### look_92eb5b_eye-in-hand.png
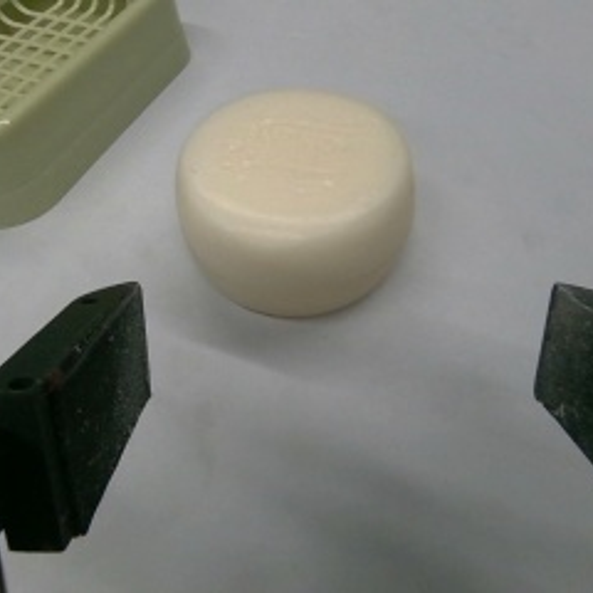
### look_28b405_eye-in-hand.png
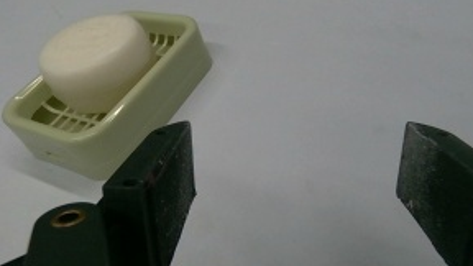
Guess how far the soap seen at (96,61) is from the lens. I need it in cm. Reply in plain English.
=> In this image, the depth of the soap seen at (96,61) is roughly 19.6 centimeters.
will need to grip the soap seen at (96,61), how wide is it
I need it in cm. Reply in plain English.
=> The soap seen at (96,61) measures 6.4 centimeters across.
